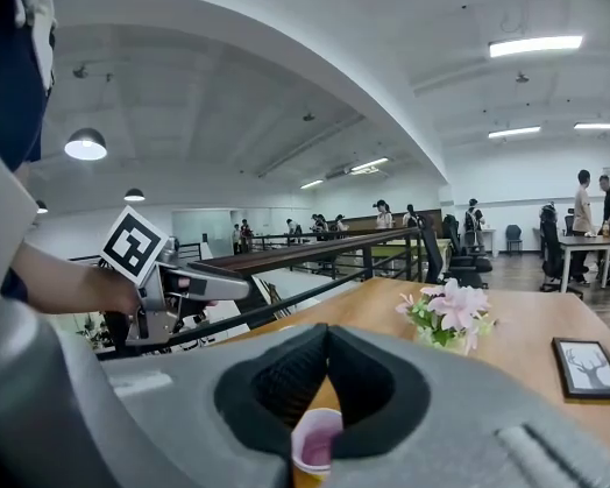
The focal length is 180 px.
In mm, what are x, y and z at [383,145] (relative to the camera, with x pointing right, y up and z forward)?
(2137, 2767, 4176)

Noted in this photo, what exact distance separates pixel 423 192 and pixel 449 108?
2.644 meters

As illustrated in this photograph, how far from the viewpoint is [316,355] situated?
0.090 meters

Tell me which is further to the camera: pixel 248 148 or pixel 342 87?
pixel 248 148

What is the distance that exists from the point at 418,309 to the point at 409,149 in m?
2.737

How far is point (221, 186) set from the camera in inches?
210.35

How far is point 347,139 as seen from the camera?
4029mm

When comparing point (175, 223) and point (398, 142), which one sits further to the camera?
point (175, 223)

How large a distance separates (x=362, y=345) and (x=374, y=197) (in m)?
6.114

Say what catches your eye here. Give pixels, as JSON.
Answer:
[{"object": "pink cup", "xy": [314, 443]}]

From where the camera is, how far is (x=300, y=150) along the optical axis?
176.37 inches

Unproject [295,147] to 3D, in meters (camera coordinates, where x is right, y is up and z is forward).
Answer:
(-0.315, 2.656, 4.482)

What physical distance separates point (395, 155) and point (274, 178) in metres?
4.166

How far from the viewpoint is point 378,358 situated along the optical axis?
6.3cm

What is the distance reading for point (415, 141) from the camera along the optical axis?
6.204 ft

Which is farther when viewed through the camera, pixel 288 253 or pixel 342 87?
pixel 342 87

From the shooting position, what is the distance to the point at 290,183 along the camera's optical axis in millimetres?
6086

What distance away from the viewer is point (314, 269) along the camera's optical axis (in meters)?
3.692
